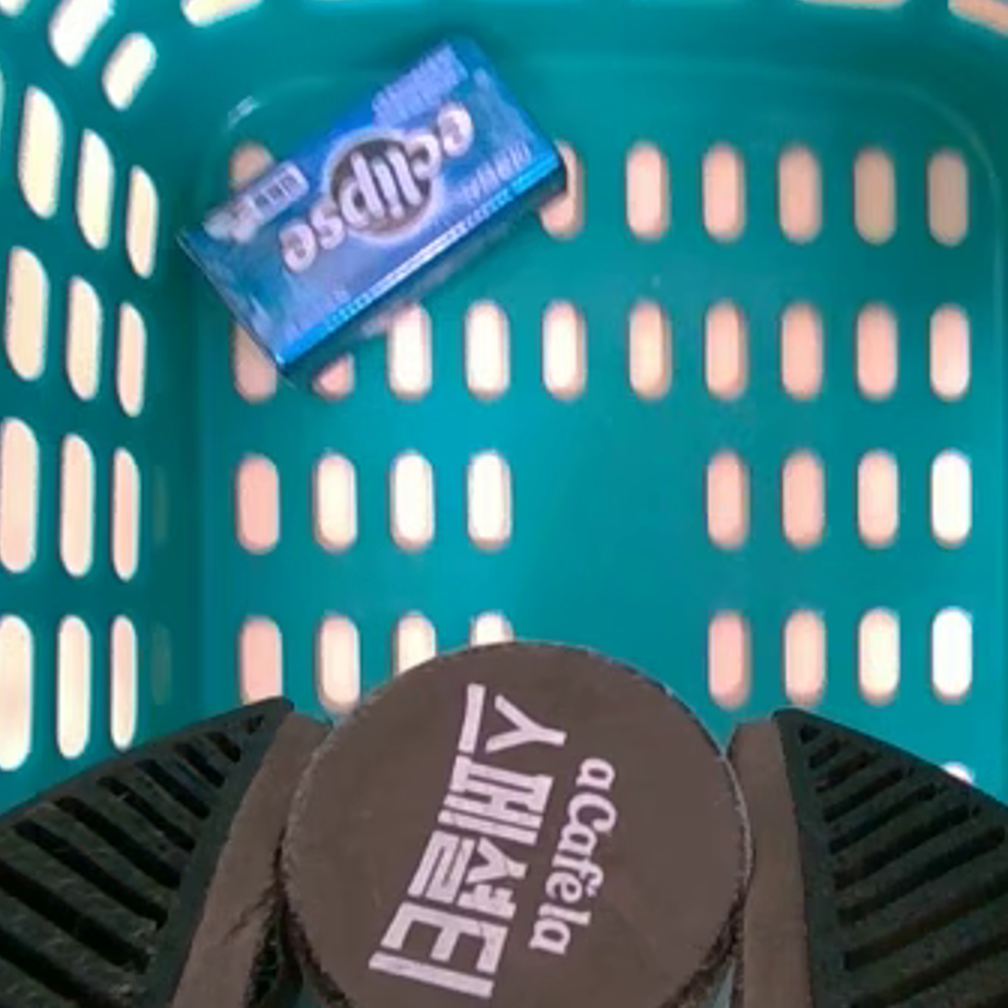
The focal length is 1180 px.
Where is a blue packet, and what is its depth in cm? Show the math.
Position in the image: (376, 208)
Endpoints: (234, 311), (517, 104)
Apparent size = sqrt((517 - 234)**2 + (311 - 104)**2) = 351 px
Actual size ~ 7.5 cm
Distance from the camera = focal length * actual size / apparent size = 1180 * 7.5 / 351 = 25.2 cm
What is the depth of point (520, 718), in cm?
10.5
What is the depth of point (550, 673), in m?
0.11
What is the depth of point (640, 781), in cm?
10.1
